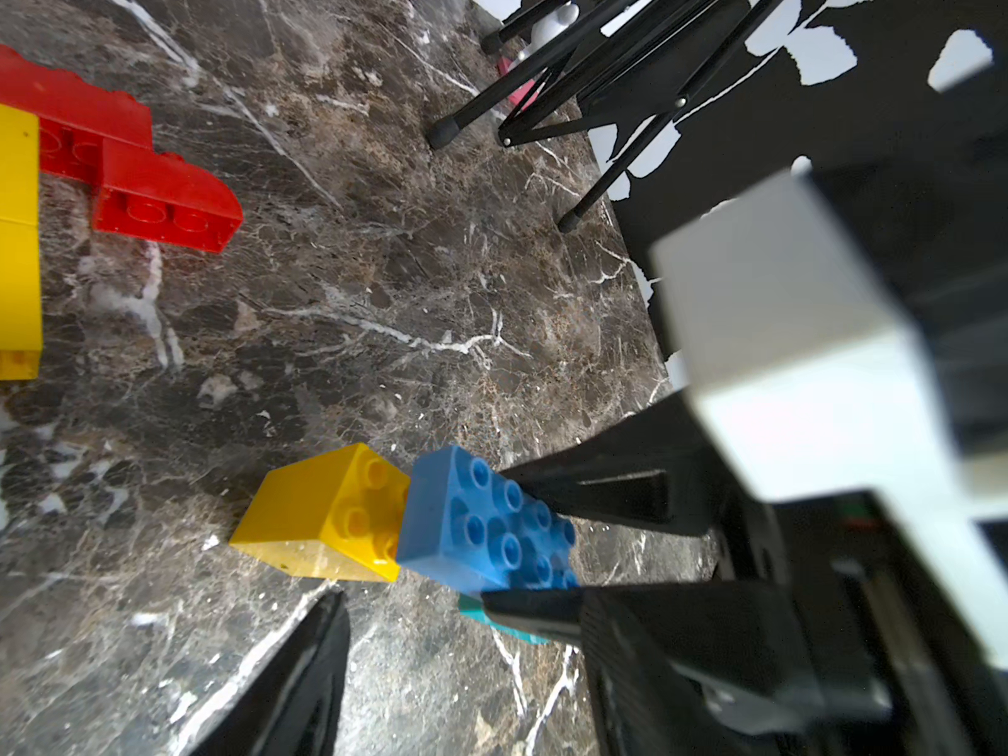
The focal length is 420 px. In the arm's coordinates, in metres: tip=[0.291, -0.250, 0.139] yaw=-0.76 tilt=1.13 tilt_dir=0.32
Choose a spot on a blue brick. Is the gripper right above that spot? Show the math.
Blue brick: at (484, 539)
Going straight down, the gripper lands at: (248, 599)
Gap right in the picture ~ 0.019 m
Gap up in the picture ~ 0.015 m
Picture right, in the arm's axes = (cos(yaw), sin(yaw)) = (cos(-0.76), sin(-0.76)) = (0.725, -0.689)
Picture up, in the arm's axes = (-sin(yaw), cos(yaw)) = (0.689, 0.725)
Move = gap right * picture right + gap up * picture up = 0.019 * (0.725, -0.689) + 0.015 * (0.689, 0.725) = (0.024, -0.002) m
New position = tip + move = (0.291, -0.250) + (0.024, -0.002) = (0.315, -0.252) m
Length of the move = sqrt(0.024**2 + (-0.002)**2) = 0.024 m
Lined up (within 0.02 m)? 0.024 >= 0.02, so no
